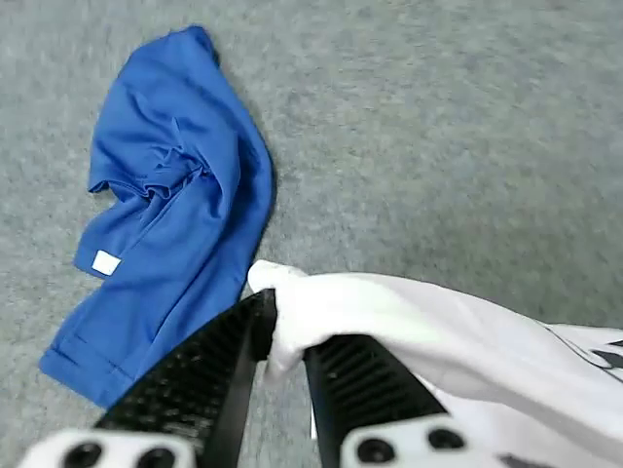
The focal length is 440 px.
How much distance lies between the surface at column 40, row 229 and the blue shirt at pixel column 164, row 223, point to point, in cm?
13.4
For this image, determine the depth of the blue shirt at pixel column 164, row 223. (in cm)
36.2
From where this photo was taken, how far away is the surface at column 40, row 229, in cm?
40.6
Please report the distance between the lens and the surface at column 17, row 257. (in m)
0.403
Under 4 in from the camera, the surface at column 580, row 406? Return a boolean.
False
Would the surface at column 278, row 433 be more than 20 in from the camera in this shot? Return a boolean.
False
